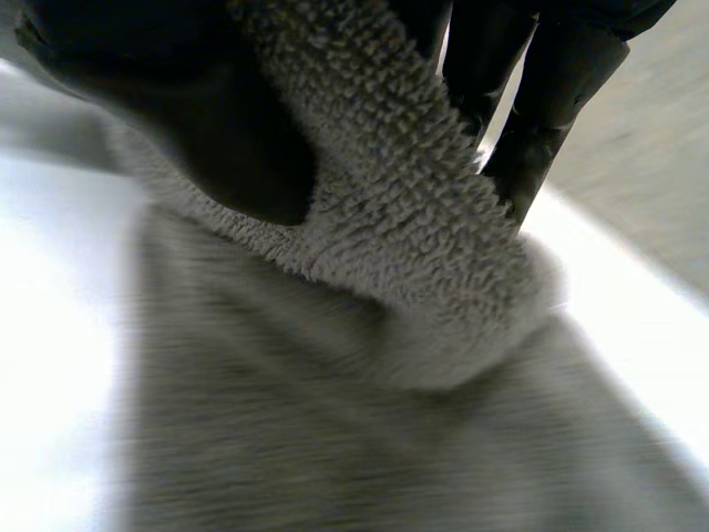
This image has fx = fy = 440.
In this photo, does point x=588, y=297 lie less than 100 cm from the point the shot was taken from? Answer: yep
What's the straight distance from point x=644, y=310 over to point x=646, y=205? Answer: 15.8 cm
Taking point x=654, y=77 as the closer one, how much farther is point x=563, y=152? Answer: 8.9 cm
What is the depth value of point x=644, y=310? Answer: 42.1 cm
